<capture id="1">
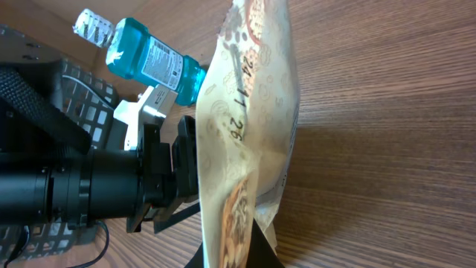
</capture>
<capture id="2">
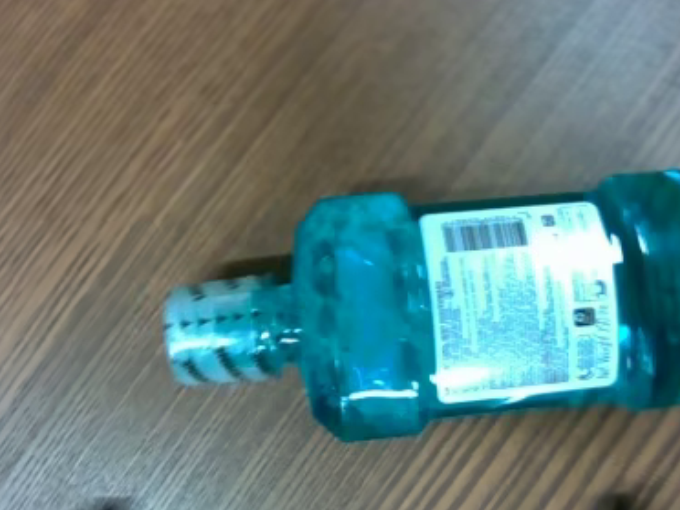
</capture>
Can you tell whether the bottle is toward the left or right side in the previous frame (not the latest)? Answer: left
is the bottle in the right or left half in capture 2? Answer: right
